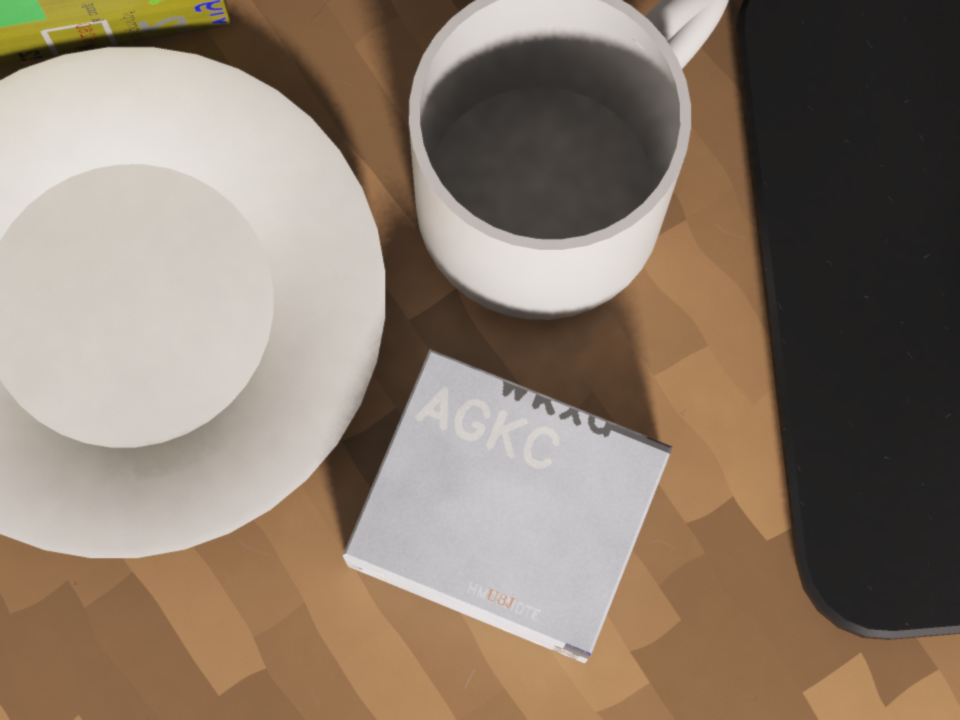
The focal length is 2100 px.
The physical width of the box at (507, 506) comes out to 77 mm.
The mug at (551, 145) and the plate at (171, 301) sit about 129 mm from each other.
